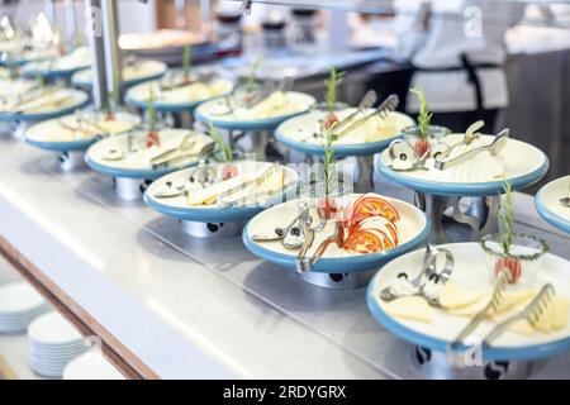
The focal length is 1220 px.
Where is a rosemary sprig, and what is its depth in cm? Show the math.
Position in the image: (508, 217)
Edges: (507, 255), (508, 180)
Size in the image = sqrt((508 - 507)^2 + (255 - 180)^2) = 75 px
Actual size: about 10.1 cm
Depth = focal length * actual size / size in the image = 1220 * 10.1 / 75 = 164.3 cm
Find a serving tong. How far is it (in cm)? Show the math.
Position in the image: (484, 310)
Edges: (452, 351), (508, 271)
Size in the image = sqrt((508 - 452)^2 + (351 - 271)^2) = 98 px
Actual size: about 12.5 cm
Depth = focal length * actual size / size in the image = 1220 * 12.5 / 98 = 155.6 cm
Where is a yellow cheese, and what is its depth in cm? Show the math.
Position in the image: (409, 309)
Edges: (383, 305), (432, 311)
Size in the image = sqrt((432 - 383)^2 + (311 - 305)^2) = 49 px
Actual size: about 6.5 cm
Depth = focal length * actual size / size in the image = 1220 * 6.5 / 49 = 161.8 cm
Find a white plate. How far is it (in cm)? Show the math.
Position in the image: (474, 171)
Edges: (383, 174), (547, 163)
Size in the image = sqrt((547 - 383)^2 + (174 - 163)^2) = 164 px
Actual size: about 25.9 cm
Depth = focal length * actual size / size in the image = 1220 * 25.9 / 164 = 192.7 cm
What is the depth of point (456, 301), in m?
1.582
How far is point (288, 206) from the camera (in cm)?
194.3
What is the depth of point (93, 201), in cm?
232.8
